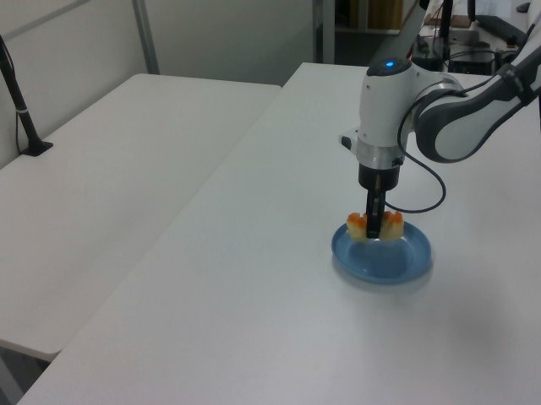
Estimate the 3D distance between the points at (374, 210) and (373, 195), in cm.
2.8
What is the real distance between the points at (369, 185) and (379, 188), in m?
0.018
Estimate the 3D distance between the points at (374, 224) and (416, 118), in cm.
23.9
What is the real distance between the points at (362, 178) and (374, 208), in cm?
6.1
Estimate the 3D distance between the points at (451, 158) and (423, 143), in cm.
4.8
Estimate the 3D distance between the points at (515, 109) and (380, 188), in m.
0.265
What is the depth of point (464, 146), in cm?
77.3
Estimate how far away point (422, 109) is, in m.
0.814
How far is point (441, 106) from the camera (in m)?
0.778
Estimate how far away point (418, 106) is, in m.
0.832
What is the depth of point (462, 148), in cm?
77.5
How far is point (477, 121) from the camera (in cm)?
75.8
